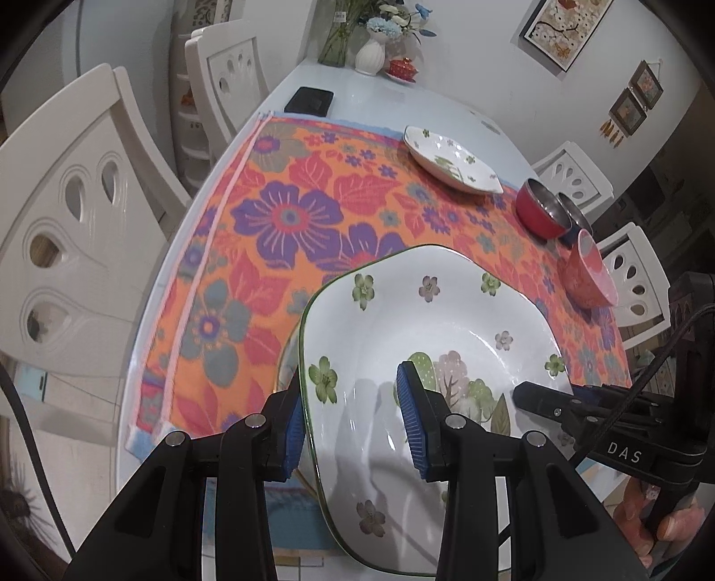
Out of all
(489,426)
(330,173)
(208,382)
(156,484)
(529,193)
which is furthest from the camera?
(529,193)

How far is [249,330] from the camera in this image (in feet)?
0.64

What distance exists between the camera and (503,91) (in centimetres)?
74.8

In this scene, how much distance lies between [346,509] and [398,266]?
0.401 ft

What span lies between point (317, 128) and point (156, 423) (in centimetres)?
42.9

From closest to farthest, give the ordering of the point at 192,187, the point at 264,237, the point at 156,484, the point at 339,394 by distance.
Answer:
the point at 156,484, the point at 339,394, the point at 264,237, the point at 192,187

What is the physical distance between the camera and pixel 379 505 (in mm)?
96

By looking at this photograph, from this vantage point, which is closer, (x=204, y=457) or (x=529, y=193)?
(x=204, y=457)

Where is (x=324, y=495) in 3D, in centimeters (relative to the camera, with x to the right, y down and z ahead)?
(-1.1, 7.0, 7.9)

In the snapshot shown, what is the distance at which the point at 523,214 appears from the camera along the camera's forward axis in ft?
1.30

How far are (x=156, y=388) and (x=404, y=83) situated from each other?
105.6 centimetres

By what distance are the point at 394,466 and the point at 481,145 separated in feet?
2.50

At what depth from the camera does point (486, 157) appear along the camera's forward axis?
21.99 inches

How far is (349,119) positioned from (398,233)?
306mm

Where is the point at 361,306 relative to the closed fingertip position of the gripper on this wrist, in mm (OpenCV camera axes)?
(4, -31, 7)

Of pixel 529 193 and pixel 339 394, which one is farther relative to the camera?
pixel 529 193

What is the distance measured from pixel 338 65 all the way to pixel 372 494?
3.341 feet

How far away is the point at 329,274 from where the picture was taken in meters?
0.24

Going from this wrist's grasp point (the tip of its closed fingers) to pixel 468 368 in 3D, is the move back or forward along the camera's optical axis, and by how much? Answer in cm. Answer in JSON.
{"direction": "forward", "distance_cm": 3.4}

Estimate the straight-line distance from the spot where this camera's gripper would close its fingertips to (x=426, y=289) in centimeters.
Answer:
6.9

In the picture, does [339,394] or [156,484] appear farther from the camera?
[339,394]

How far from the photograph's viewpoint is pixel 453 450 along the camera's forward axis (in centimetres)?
6.6

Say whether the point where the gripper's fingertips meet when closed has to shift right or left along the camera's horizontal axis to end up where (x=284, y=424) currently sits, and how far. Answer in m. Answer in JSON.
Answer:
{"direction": "left", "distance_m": 0.021}

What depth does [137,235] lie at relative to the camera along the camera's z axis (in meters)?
0.26

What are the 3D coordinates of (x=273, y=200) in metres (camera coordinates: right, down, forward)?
(-0.085, -0.102, 0.266)

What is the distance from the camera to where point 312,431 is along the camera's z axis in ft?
0.29

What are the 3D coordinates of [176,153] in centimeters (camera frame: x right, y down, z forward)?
(-82.2, -66.8, 93.9)
